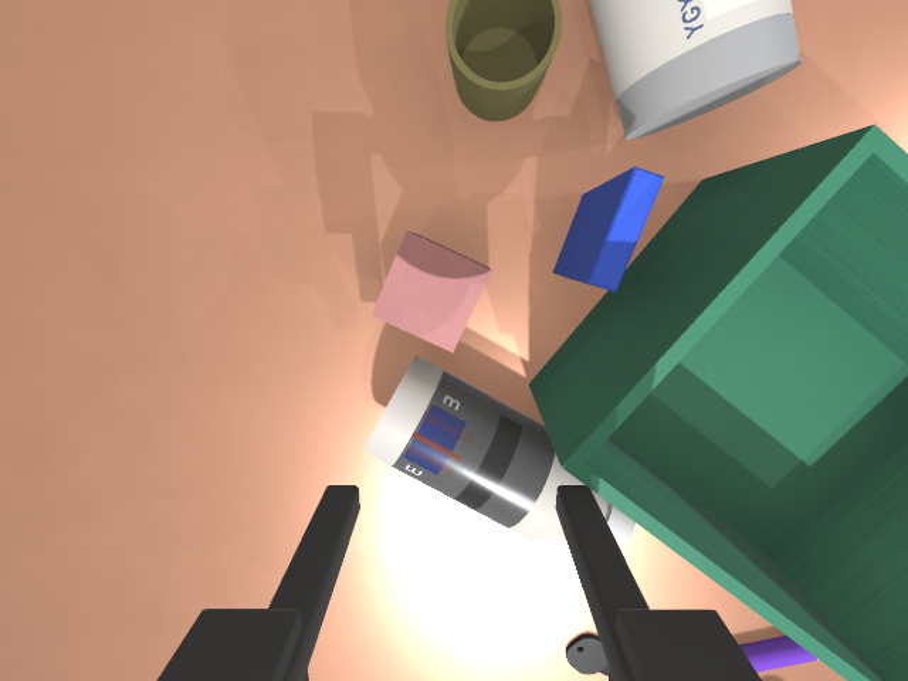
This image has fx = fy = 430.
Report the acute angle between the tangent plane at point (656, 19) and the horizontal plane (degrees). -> 44
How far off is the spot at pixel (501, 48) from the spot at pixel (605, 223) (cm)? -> 10.1
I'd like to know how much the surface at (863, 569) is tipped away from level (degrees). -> 90
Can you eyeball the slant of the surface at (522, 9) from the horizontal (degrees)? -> 88
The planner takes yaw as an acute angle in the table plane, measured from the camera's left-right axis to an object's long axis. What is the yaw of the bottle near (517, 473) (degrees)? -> 29
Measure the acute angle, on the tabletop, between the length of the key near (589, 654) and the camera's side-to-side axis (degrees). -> 44
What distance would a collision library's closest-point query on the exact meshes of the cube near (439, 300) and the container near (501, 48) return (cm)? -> 5.9
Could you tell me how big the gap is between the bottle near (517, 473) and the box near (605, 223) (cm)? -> 6.5
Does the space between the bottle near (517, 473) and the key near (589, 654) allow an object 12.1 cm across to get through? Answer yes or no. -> no
